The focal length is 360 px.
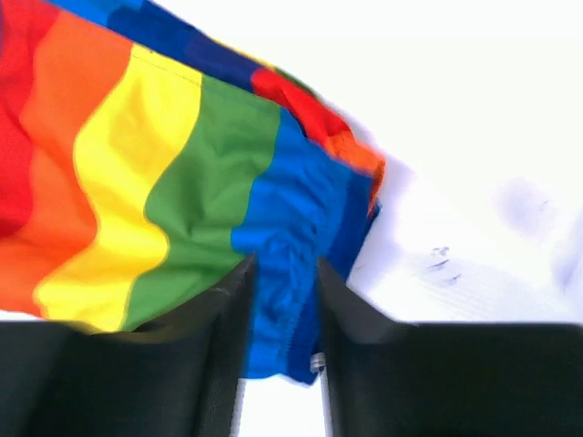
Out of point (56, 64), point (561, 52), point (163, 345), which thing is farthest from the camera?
point (56, 64)

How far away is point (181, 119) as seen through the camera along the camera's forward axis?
0.25 metres

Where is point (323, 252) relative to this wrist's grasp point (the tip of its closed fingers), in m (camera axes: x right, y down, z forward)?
(0.021, 0.004, 0.081)

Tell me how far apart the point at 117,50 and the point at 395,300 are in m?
0.28

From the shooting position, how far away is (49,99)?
0.26 meters

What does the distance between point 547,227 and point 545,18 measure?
13.9cm

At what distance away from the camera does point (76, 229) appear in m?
0.28

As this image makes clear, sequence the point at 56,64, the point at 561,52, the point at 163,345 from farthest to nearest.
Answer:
the point at 56,64 → the point at 561,52 → the point at 163,345

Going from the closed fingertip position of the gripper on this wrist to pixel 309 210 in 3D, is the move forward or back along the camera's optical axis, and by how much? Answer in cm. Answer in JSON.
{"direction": "forward", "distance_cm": 8.4}

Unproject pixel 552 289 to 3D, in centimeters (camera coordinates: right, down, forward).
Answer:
(17.3, 5.0, 24.2)

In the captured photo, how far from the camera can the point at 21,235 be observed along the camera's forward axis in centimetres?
28.2

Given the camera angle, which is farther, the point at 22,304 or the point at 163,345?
the point at 22,304

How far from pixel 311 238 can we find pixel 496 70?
170 millimetres

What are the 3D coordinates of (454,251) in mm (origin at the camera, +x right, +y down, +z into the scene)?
(110, 26, 254)

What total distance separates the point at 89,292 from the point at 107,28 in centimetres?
19.6

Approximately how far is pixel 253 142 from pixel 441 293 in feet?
0.56

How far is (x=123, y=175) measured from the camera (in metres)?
0.26

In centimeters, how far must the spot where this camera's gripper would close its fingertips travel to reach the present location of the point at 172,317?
6.9

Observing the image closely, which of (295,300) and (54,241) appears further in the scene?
(54,241)

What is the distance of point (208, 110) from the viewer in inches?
9.86

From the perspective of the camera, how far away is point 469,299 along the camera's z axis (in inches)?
9.98

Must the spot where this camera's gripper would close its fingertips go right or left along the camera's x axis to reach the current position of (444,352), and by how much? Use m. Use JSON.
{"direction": "right", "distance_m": 0.019}

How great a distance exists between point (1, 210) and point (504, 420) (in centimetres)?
35.5

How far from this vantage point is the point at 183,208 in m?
0.25

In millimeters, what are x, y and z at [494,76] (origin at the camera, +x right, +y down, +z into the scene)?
(133, -96, 242)

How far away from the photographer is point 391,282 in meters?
0.26

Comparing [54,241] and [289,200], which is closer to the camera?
[289,200]
